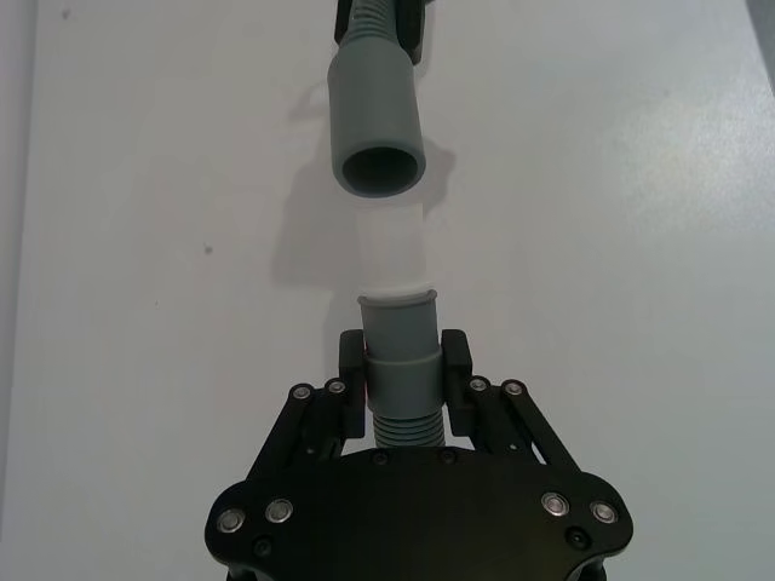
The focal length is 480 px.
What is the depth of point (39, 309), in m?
0.345
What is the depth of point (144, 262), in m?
0.331
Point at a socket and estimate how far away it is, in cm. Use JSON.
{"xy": [379, 127], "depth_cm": 12.9}
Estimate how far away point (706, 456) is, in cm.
20.9
